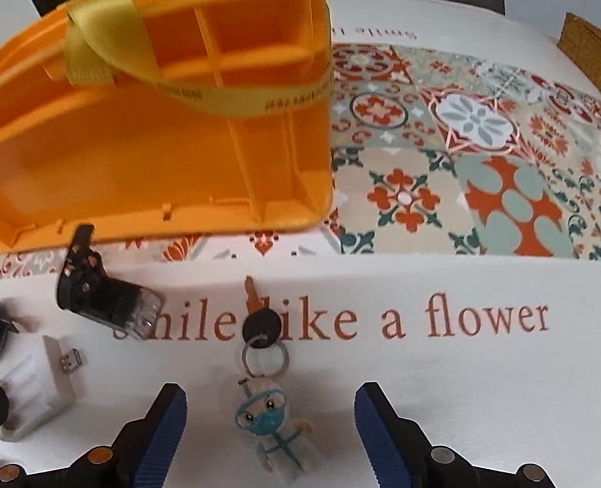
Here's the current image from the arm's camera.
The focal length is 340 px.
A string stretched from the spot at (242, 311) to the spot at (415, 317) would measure 9.6cm.
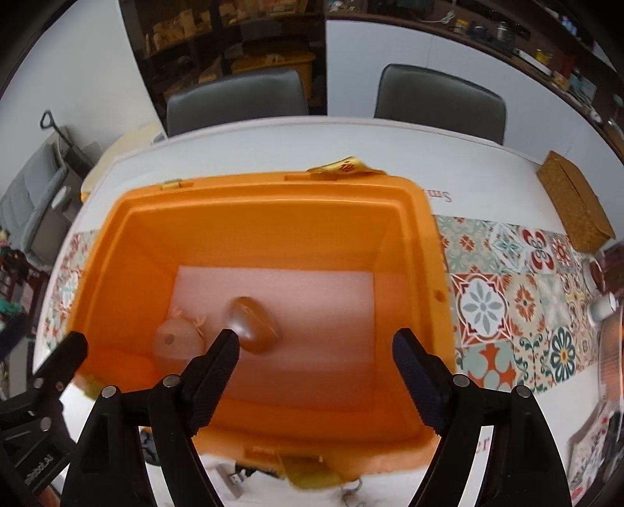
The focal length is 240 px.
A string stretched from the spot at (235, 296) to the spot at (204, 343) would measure 6.8cm.
